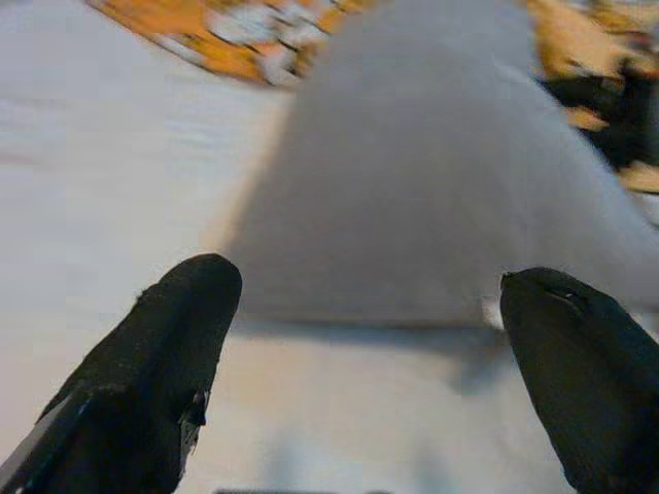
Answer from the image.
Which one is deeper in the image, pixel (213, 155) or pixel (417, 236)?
pixel (213, 155)
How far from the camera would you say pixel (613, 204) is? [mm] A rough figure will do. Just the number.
222
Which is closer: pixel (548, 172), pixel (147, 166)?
pixel (548, 172)
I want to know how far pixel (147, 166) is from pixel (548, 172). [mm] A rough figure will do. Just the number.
376
